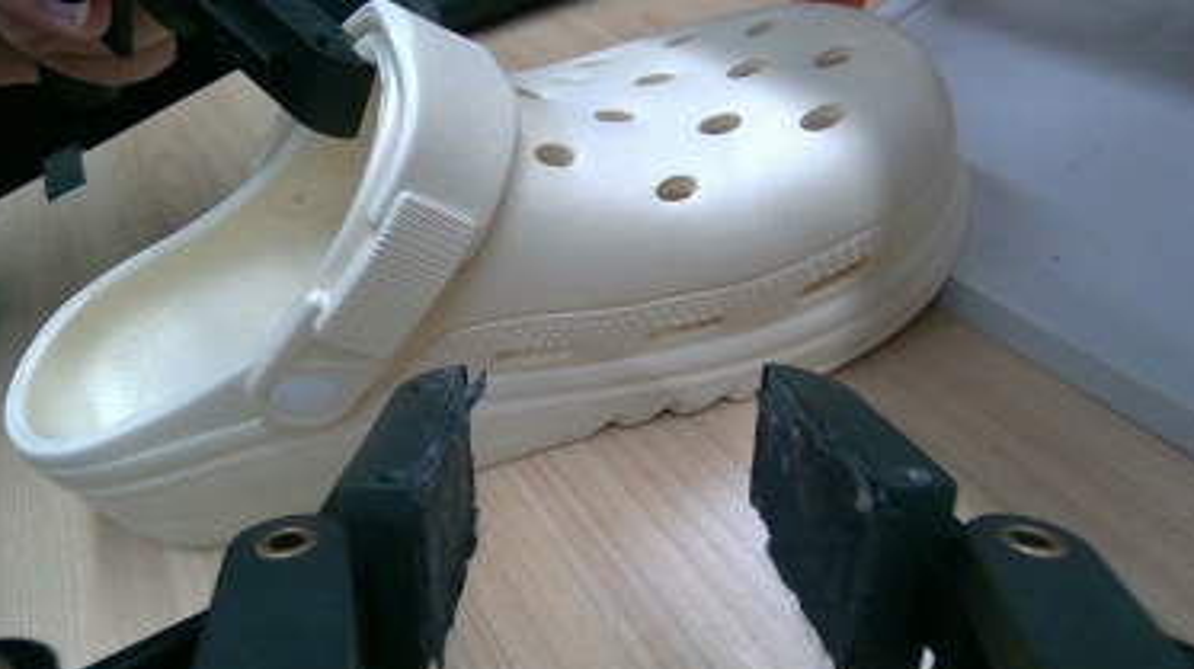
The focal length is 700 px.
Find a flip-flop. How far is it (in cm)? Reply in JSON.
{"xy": [622, 222], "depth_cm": 15.2}
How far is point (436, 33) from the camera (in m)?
0.147
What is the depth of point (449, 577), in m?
0.086
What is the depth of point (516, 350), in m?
0.165
